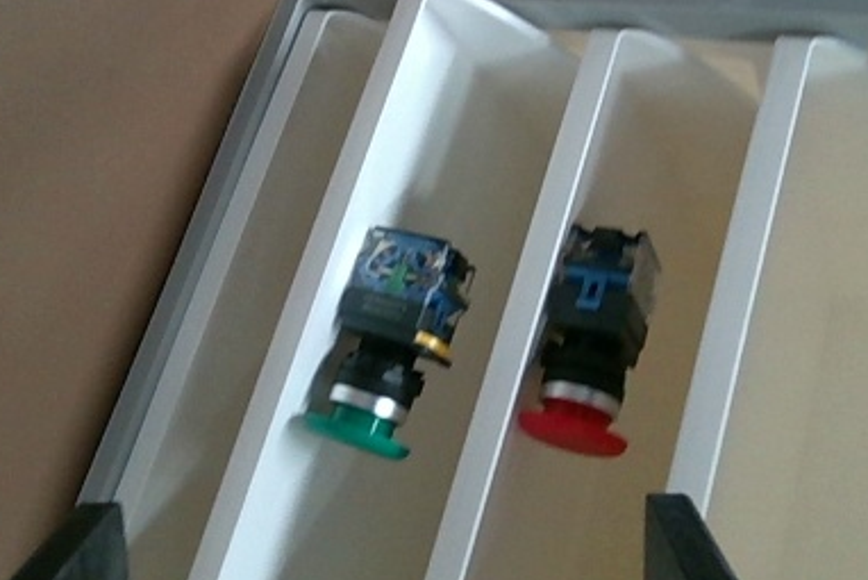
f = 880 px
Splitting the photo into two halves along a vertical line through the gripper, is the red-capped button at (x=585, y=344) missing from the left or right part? Left.
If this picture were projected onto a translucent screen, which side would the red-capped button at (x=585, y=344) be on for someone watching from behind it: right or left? Left.
